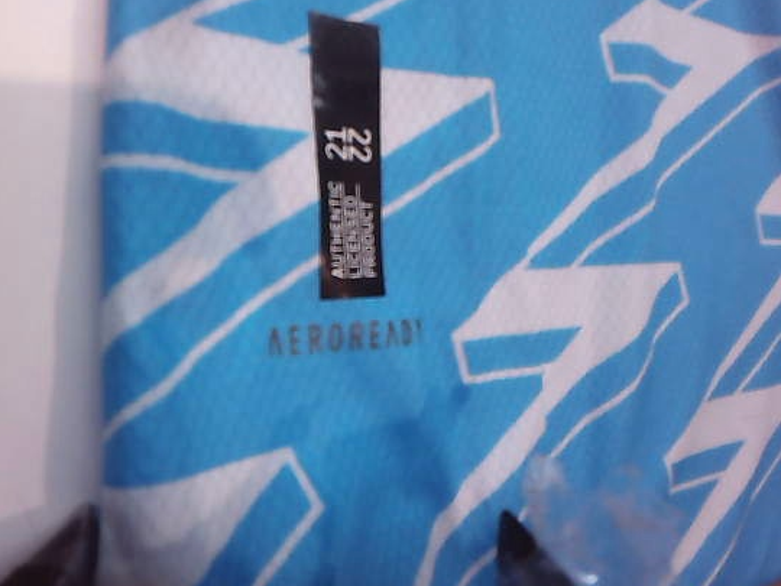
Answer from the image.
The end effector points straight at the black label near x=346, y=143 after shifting 0.7 cm to the right and 4.0 cm up.
